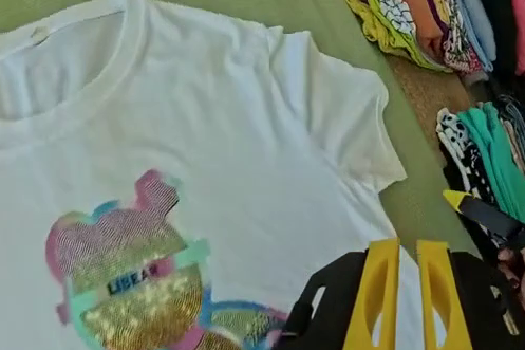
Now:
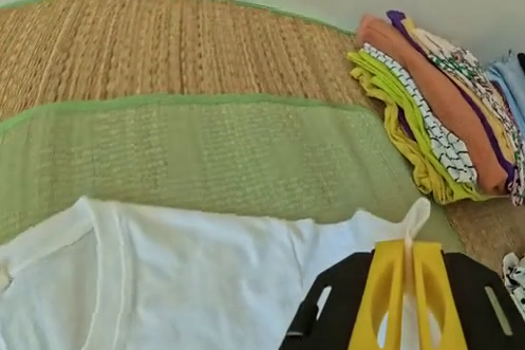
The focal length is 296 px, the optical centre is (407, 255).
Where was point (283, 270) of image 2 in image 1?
[257, 50]
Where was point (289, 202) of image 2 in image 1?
[265, 17]
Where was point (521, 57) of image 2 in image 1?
out of view
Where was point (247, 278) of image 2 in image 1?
[232, 53]
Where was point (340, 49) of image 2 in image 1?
out of view
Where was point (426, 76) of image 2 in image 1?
out of view
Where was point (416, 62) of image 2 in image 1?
out of view
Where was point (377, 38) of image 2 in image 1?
out of view
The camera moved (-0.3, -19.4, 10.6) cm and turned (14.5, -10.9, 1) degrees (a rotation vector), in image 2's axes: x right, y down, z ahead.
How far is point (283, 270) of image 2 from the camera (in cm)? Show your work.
Same point in image 1: (257, 50)
Lens distortion: too large to triangulate
Depth ≈ 30.5 cm
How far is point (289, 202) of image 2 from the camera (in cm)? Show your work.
Same point in image 1: (265, 17)
Lens distortion: too large to triangulate
Depth ≈ 34.9 cm
